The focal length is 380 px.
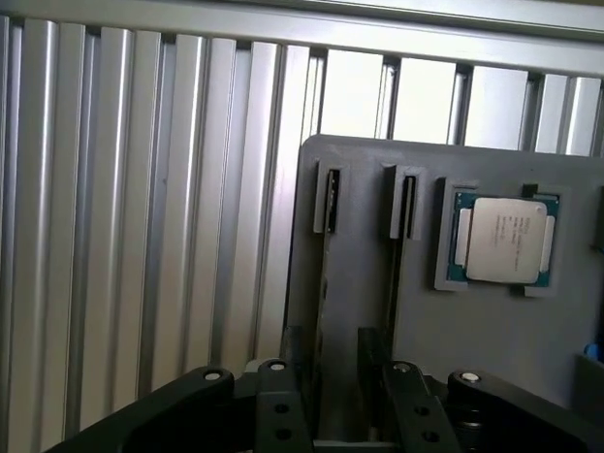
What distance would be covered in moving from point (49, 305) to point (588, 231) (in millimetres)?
300

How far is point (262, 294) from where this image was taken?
8.42 inches

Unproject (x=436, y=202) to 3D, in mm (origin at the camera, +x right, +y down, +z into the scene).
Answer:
(71, -13, 201)

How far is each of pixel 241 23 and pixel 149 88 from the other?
0.201 ft

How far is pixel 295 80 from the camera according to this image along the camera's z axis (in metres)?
0.21

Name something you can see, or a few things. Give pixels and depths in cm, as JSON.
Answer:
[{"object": "processor chip", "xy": [504, 242], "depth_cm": 19.1}, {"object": "ram", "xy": [323, 282], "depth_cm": 19.9}]

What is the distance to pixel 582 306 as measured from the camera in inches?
8.16

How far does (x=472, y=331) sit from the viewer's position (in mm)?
207

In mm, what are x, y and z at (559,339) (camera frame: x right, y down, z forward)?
(142, 63, 209)

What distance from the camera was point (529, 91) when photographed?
0.699 feet

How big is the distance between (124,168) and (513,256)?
21.1 cm

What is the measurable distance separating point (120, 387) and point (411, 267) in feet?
0.58

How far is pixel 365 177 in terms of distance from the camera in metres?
0.20

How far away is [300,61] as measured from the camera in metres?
0.21

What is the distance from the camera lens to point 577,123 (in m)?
0.21
